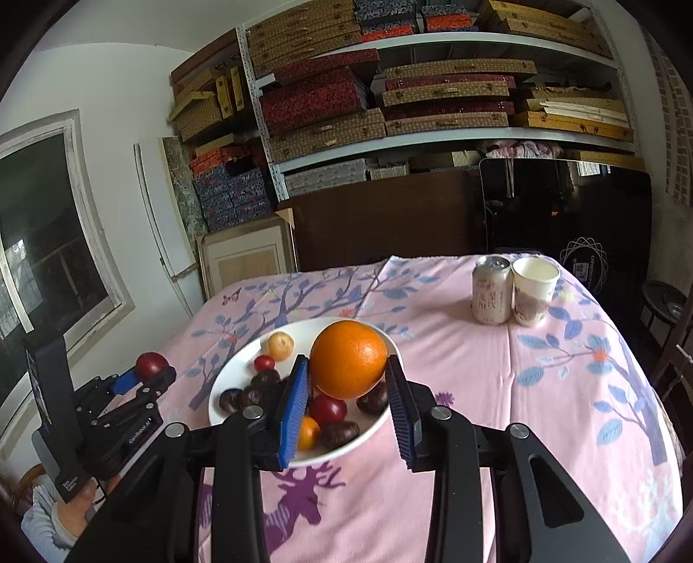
What's the minimum gripper opening that fits around the big orange?
(A) 0.020 meters (B) 0.012 meters (C) 0.034 meters (D) 0.056 meters
Answer: C
Camera distance of the big orange?
(A) 0.111 meters (B) 0.038 meters (C) 0.188 meters (D) 0.065 meters
Answer: A
The plate and the paper cup: which one is nearer to the camera?
(A) the plate (B) the paper cup
Answer: B
